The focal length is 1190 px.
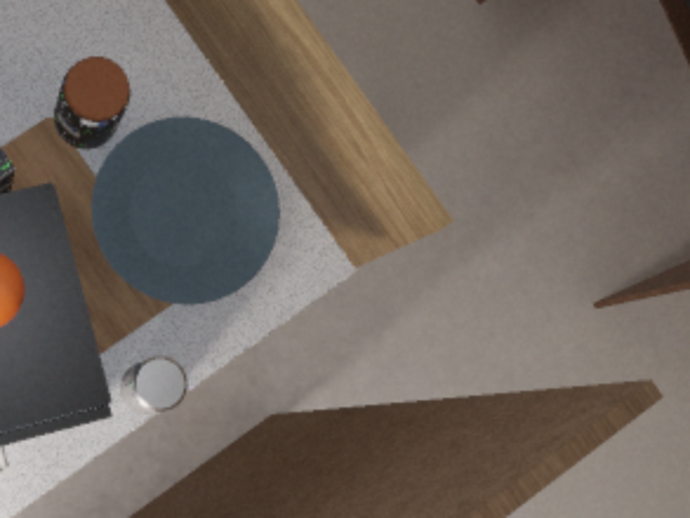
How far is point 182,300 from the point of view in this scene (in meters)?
1.516

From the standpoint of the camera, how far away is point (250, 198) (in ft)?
5.169

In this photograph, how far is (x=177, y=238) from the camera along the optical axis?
1543 millimetres

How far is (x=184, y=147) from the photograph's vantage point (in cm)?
156.0

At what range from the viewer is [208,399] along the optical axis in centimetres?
248.5
